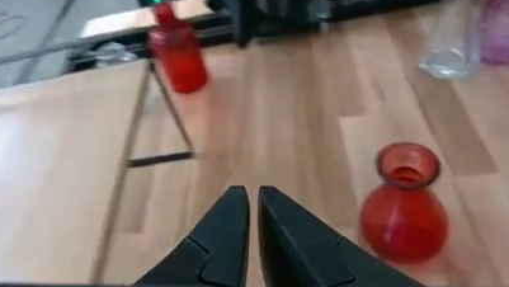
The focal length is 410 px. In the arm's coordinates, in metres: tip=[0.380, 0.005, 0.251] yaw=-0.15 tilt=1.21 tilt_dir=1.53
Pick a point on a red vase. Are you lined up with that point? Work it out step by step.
Red vase: at (403, 217)
Spot straight below the gripper: below the image
Error right in the image ≈ 0.079 m
Error up in the image ≈ 0.122 m
Image right, in the arm's axes = (cos(yaw), sin(yaw)) = (cos(-0.15), sin(-0.15)) = (0.989, -0.149)
Image up, in the arm's axes = (-sin(yaw), cos(yaw)) = (0.149, 0.989)
Move = error right × image right + error up × image up = 0.079 × (0.989, -0.149) + 0.122 × (0.149, 0.989) = (0.096, 0.109) m
Target = tip + move = (0.380, 0.005) + (0.096, 0.109) = (0.476, 0.114) m
Distance to move = √(0.096² + 0.109²) = 0.145 m
Lined up (within 0.02 m)? 0.145 ≥ 0.02, so no
